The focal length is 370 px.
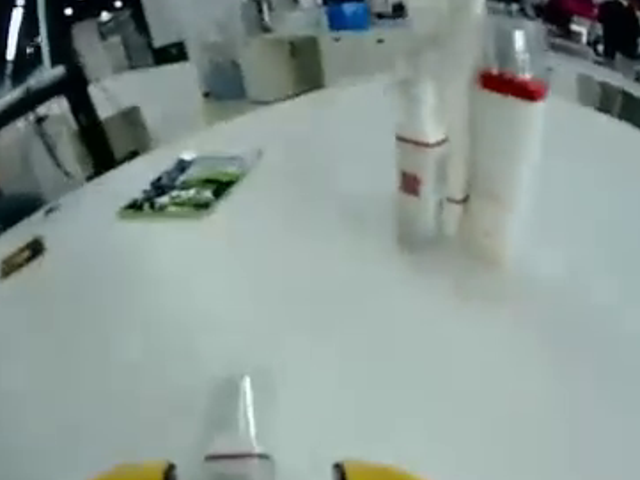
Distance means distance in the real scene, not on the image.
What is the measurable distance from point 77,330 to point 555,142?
61.3 centimetres

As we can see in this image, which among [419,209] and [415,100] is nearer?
[415,100]

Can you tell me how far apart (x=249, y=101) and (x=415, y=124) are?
12.771 feet

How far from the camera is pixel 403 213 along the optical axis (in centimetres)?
25.2

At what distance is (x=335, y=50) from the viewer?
8.695 ft

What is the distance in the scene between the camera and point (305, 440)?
0.149 meters

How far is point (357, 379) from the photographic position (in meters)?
0.176

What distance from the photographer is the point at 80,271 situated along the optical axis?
0.904 ft

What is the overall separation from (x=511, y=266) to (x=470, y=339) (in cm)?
8.0

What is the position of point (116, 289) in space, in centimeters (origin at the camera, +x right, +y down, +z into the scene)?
(-15.4, 3.4, 24.9)

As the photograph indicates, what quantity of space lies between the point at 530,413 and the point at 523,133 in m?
0.149

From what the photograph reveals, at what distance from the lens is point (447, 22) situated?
0.192m

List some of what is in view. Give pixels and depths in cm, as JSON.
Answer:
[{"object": "upright bottles", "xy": [463, 160], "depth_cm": 23.4}]

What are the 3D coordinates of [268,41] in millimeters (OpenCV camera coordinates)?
(-418, -1994, 3296)

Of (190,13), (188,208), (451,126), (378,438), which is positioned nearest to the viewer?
(378,438)

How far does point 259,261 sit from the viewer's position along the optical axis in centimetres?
26.3

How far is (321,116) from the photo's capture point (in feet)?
1.854

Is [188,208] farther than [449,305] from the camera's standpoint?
Yes
